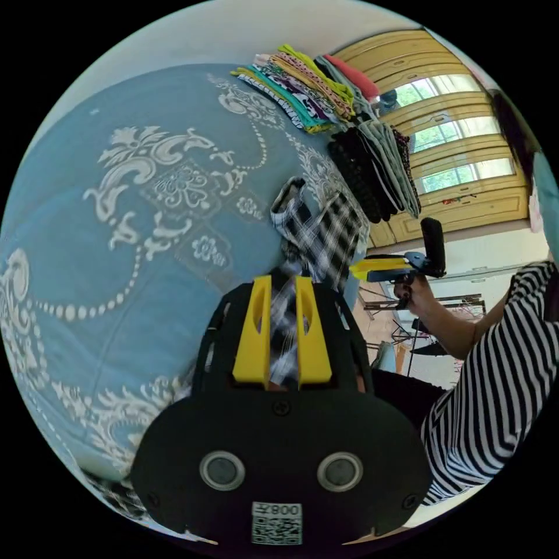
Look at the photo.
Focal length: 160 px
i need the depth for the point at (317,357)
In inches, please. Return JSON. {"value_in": 2.7}
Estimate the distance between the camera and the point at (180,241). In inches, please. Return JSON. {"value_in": 7.1}
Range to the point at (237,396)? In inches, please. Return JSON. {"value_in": 2.0}
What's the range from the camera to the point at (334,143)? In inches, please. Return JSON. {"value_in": 16.7}
